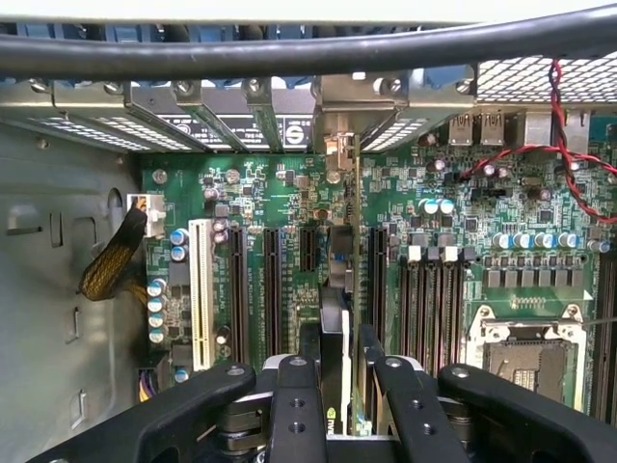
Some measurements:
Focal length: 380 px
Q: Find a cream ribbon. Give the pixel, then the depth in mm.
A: no cream ribbon visible
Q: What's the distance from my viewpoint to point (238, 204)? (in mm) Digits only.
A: 222
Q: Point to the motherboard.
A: (260, 193)
